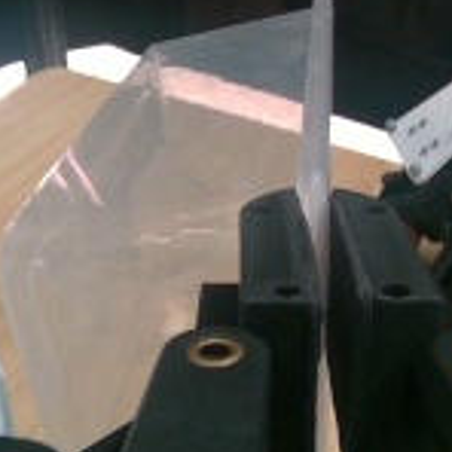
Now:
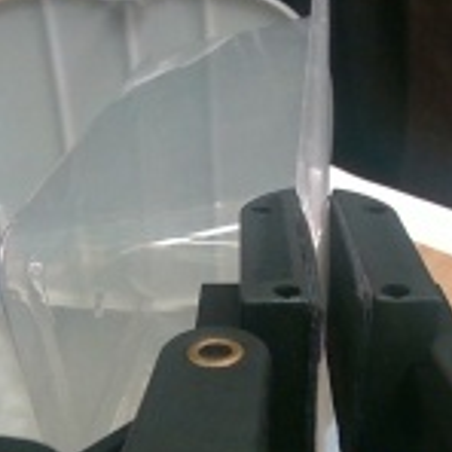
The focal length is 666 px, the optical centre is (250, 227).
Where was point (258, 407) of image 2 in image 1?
on the gripper
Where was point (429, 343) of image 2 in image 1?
on the gripper
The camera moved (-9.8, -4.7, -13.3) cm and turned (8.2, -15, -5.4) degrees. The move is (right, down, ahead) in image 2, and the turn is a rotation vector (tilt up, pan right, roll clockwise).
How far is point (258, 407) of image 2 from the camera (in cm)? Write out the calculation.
Same point in image 1: it moves with the camera, so can't triangulate
Depth by eye ≈ 6.4 cm
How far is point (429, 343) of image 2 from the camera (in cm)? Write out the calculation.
Same point in image 1: it moves with the camera, so can't triangulate
Depth by eye ≈ 7.7 cm
